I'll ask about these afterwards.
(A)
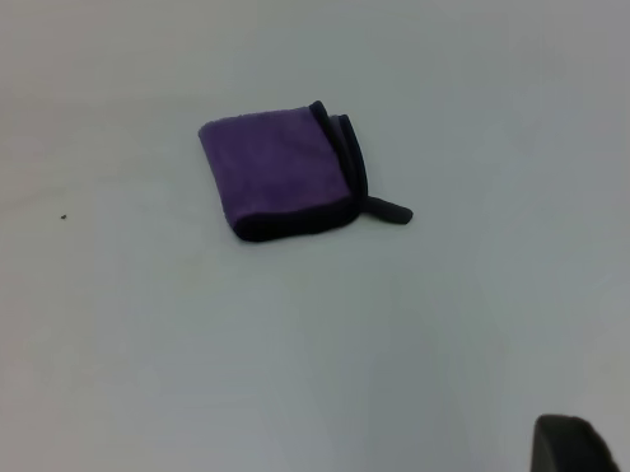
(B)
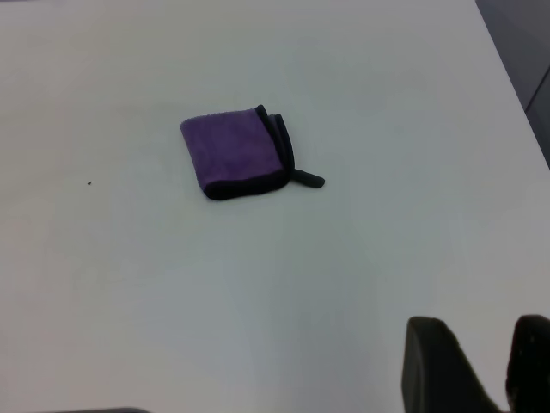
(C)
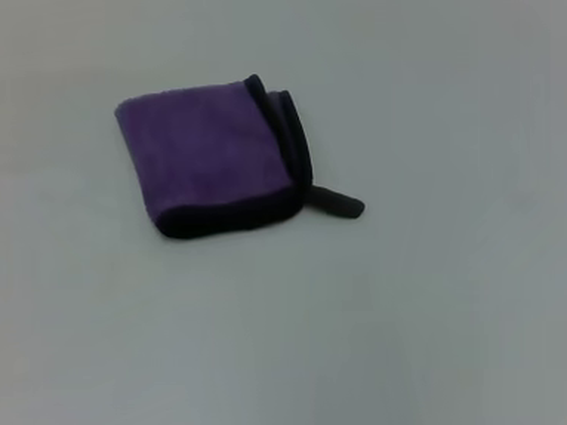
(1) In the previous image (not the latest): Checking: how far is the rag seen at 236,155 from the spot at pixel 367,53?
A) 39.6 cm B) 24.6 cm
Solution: B
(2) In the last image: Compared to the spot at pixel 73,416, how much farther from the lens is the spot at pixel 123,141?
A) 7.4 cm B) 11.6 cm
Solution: B
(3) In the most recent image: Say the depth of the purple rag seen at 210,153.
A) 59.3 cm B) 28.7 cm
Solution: A
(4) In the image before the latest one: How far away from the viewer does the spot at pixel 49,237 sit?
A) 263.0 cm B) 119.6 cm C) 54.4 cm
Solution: C
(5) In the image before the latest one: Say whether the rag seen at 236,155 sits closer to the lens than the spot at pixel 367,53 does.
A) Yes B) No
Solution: A
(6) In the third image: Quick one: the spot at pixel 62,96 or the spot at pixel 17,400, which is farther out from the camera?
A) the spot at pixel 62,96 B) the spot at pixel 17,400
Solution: A
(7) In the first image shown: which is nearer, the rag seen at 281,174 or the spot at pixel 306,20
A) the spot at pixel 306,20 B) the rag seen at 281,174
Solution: B
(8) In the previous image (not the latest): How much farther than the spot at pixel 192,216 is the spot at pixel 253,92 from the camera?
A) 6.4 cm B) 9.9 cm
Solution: B
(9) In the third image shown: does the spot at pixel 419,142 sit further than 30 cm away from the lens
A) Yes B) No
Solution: A
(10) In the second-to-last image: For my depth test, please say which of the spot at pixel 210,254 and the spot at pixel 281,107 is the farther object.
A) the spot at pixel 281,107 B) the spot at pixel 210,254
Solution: A
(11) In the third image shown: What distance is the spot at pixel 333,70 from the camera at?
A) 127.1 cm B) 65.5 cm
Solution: B
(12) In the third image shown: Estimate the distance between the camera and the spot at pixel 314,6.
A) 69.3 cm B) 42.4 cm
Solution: A
